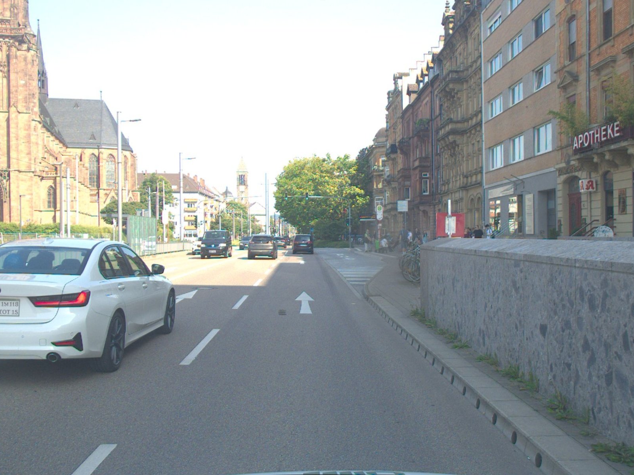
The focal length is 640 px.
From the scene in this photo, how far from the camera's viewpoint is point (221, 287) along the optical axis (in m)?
19.1

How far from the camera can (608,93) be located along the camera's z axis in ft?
80.2

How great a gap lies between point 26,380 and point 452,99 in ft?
170

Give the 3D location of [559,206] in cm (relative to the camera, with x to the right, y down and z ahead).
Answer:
(1235, -148, 3253)

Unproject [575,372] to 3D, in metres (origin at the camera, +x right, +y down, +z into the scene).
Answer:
(2.12, 1.06, 5.24)

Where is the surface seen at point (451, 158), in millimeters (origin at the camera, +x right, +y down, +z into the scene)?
(11571, -6466, 54789)

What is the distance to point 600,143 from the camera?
92.1 feet

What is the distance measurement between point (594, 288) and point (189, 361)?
4.93m

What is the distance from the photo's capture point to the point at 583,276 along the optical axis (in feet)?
16.7

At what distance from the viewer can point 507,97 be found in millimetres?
41009

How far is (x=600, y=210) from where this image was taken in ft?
93.2

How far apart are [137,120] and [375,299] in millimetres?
29243

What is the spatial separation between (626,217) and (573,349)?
23442 mm

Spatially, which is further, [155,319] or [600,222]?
[600,222]

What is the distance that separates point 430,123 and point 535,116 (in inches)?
1079

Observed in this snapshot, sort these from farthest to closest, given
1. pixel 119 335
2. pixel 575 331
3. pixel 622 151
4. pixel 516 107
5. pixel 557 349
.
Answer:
1. pixel 516 107
2. pixel 622 151
3. pixel 119 335
4. pixel 557 349
5. pixel 575 331

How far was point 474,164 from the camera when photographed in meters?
49.8

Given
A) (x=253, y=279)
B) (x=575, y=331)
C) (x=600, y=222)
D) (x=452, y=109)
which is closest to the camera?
(x=575, y=331)

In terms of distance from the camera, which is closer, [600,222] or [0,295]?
[0,295]

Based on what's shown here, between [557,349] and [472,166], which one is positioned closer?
[557,349]

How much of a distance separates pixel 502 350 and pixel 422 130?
193 ft

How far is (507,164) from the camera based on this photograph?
40.8m

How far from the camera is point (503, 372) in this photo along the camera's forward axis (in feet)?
22.0
